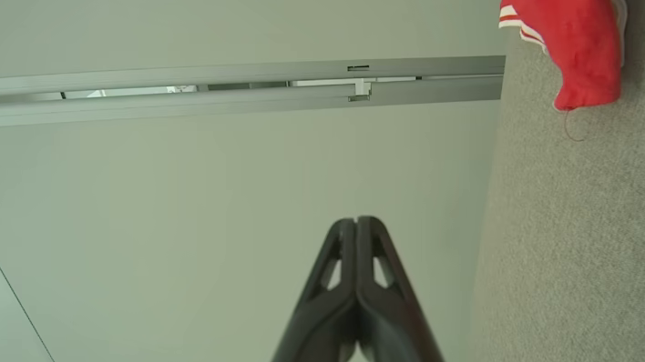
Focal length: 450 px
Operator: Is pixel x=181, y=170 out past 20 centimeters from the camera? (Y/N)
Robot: Y
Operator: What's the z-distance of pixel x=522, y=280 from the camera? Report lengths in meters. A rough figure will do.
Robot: That's 0.30 meters.
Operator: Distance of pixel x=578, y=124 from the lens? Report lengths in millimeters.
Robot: Looks like 220 millimeters.
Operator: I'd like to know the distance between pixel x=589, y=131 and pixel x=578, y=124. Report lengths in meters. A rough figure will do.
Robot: I'd say 0.01 meters.
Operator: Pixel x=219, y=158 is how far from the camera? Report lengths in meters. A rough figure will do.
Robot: Its depth is about 0.53 meters.
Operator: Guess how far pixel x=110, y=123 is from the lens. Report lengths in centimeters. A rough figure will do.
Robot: It's about 52 centimeters away.
